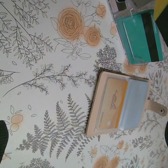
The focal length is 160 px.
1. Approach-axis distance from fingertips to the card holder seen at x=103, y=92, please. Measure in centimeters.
That'd be 14.2 centimeters.
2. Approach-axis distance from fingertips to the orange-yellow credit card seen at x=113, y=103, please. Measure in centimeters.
That'd be 14.9 centimeters.
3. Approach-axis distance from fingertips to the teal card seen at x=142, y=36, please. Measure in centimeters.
That'd be 17.7 centimeters.
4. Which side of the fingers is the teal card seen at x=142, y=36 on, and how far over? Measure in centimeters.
Around 8.9 centimeters right.
